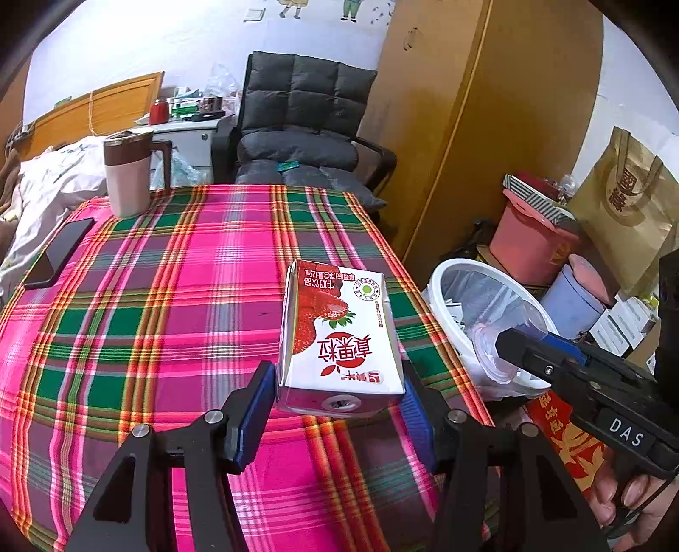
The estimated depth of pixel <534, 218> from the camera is 0.49 m.
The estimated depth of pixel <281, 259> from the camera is 0.30 m.
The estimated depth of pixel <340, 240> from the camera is 0.35 m.
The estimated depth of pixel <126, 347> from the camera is 0.17 m.
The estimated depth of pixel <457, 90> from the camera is 0.41 m.
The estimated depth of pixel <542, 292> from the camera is 0.62 m.
